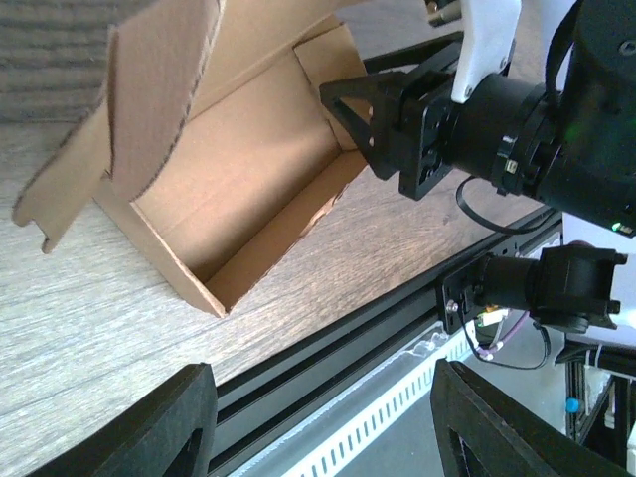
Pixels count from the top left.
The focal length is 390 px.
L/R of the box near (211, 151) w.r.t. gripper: left
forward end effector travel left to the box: 18.3 centimeters
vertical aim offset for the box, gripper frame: 1.8 centimeters up
